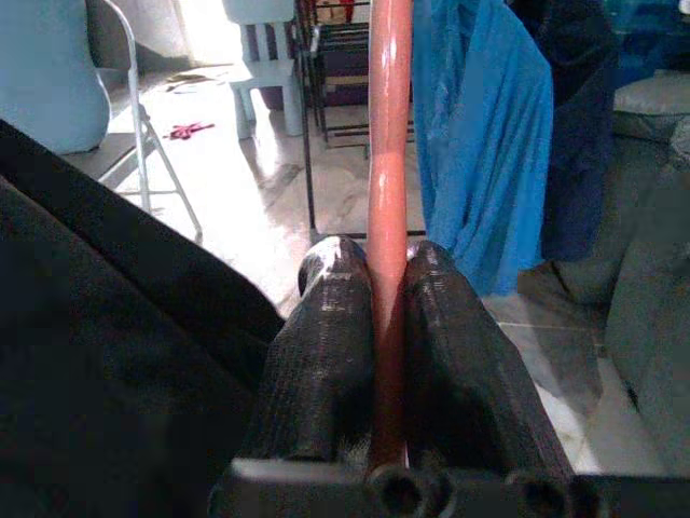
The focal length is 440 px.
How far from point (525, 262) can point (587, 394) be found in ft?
1.168

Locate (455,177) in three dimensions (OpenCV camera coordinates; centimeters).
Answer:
(20.1, -13.9, 79.7)

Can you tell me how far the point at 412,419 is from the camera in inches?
2.74

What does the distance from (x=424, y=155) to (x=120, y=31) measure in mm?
788

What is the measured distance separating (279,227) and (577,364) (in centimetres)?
94.9

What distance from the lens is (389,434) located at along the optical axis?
7.4 centimetres

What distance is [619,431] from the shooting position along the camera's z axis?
85.7 centimetres

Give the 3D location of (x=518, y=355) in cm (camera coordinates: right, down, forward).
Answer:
(2.6, 1.5, 6.5)

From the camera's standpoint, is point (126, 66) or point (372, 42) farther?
point (126, 66)

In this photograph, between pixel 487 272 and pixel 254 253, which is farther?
pixel 254 253

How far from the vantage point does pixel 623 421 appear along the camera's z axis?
34.30 inches

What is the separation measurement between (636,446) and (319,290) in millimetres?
1015

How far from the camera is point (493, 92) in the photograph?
27.34 inches

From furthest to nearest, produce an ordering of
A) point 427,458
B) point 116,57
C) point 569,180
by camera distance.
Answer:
point 116,57 > point 569,180 > point 427,458

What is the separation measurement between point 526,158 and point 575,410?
54.8 centimetres

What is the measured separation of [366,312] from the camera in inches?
2.77

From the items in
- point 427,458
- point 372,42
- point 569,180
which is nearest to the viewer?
point 427,458

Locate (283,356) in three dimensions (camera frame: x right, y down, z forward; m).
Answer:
(-0.009, 0.014, 0.061)

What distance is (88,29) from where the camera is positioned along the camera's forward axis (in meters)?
1.038

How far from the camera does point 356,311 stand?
0.068 meters

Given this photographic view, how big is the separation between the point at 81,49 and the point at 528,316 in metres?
1.249

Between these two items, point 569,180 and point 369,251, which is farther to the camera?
point 569,180

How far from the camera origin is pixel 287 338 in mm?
64
